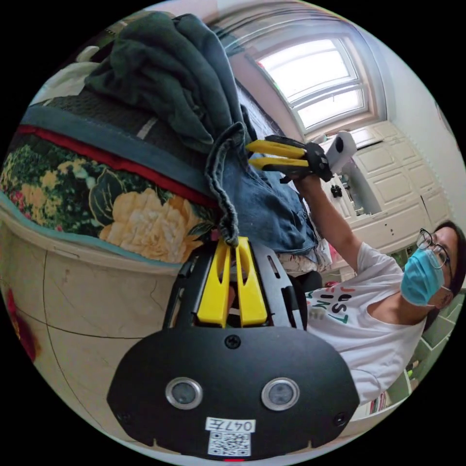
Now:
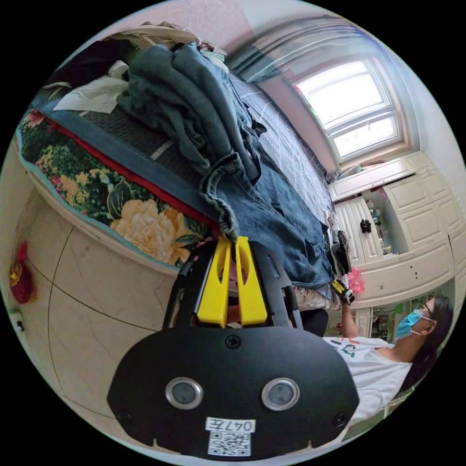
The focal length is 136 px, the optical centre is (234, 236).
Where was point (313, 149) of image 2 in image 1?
[277, 122]
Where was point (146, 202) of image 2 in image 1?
[144, 193]
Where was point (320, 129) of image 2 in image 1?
[283, 103]
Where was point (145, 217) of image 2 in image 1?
[147, 213]
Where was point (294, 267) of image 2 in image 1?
[289, 237]
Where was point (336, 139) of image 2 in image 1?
[300, 111]
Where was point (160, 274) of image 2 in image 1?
[150, 276]
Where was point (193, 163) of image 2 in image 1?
[187, 140]
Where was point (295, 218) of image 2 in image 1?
[278, 190]
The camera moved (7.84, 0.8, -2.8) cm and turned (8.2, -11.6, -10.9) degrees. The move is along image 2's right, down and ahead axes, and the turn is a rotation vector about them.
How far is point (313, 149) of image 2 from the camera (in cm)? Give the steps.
In image 1: (277, 122)
Lens distortion: too large to triangulate
Depth by eye ≈ 199.6 cm
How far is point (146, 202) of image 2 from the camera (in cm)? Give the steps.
In image 1: (144, 193)
Lens distortion: too large to triangulate
Depth by eye ≈ 20.3 cm
